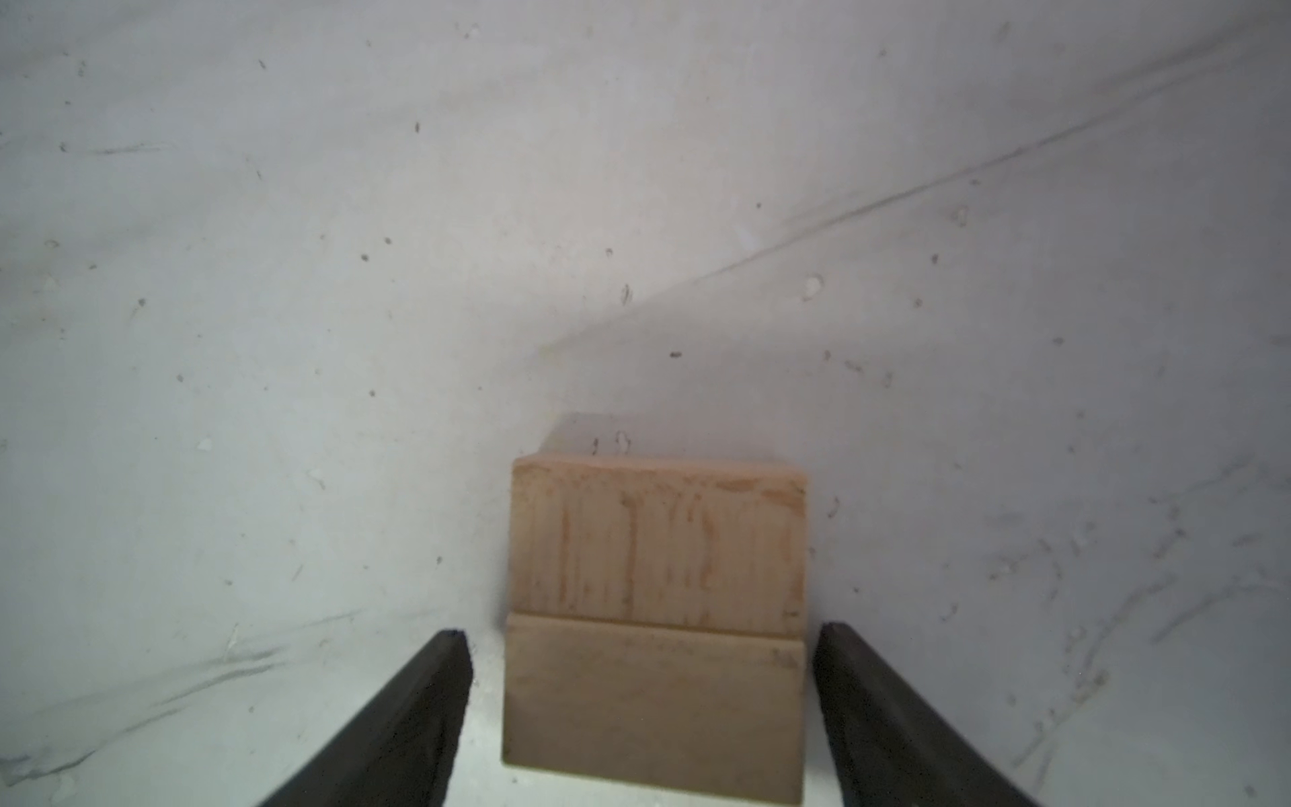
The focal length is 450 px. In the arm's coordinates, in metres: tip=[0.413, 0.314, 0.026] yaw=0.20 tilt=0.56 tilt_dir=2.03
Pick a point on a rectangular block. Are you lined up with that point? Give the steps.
Rectangular block: pixel (666, 707)
Where the gripper would land: (641, 654)
Offset right in the image ≈ 0.005 m
Offset up in the image ≈ -0.008 m
Image right, in the arm's axes = (cos(yaw), sin(yaw)) = (cos(0.20), sin(0.20)) = (0.980, 0.199)
Image up, in the arm's axes = (-sin(yaw), cos(yaw)) = (-0.199, 0.980)
Move = offset right × image right + offset up × image up = 0.005 × (0.980, 0.199) + (-0.008) × (-0.199, 0.980) = (0.006, -0.007) m
New position = tip + move = (0.413, 0.314) + (0.006, -0.007) = (0.419, 0.307) m
Length of the move = √(0.006² + (-0.007)²) = 0.009 m
Lined up (within 0.02 m)? 0.009 < 0.02, so yes
